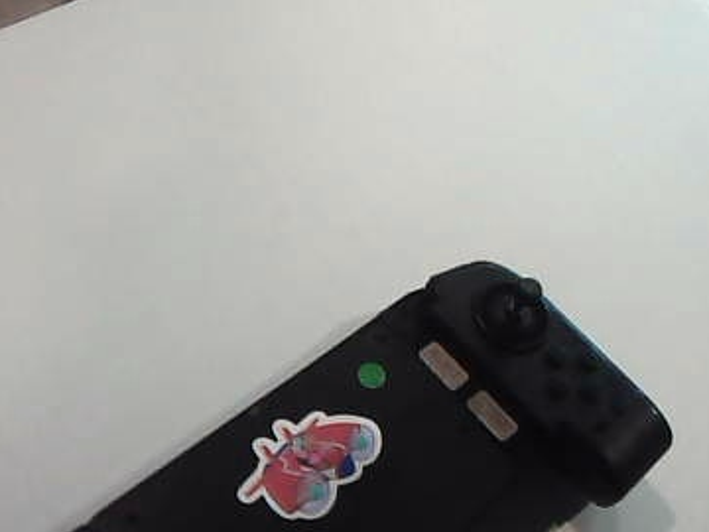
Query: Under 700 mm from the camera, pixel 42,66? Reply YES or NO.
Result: YES
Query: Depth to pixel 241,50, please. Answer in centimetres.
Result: 40.4
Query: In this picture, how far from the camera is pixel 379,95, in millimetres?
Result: 414
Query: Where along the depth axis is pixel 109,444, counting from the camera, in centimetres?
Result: 31.0
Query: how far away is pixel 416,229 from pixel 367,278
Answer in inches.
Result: 1.4
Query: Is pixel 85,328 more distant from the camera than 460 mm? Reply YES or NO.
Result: NO
